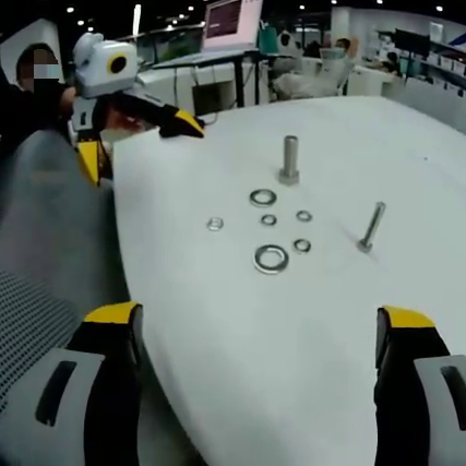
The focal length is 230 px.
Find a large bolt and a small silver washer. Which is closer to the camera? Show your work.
Large bolt: pixel (288, 176), depth ≈ 31.9 cm
Small silver washer: pixel (271, 248), depth ≈ 23.8 cm
Compare the depths: 23.8 < 31.9
Closer to the camera: small silver washer
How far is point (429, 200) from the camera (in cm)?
29.1
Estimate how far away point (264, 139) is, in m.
0.455
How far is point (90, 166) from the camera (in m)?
0.191
